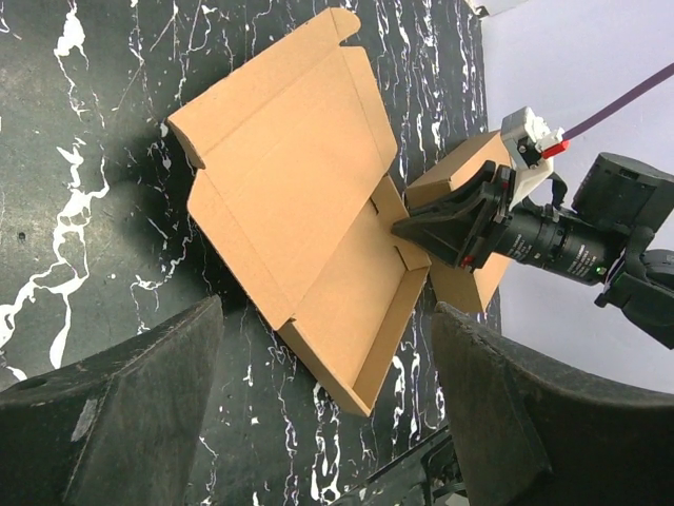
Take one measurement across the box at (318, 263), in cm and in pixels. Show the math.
True size ≈ 30.1 cm
Opposite edges: (256, 56), (363, 414)
Apparent size = √((363 − 256)² + (414 − 56)²) = 374 px
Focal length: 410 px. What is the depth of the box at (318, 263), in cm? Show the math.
Distance = focal length × true size / apparent size = 410 × 30.1 / 374 = 33.0 cm
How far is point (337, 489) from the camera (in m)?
0.379
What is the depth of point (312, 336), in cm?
36.4
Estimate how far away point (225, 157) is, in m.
0.253
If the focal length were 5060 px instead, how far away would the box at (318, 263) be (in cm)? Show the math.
Distance = focal length × true size / apparent size = 5060 × 30.1 / 374 = 407.2 cm
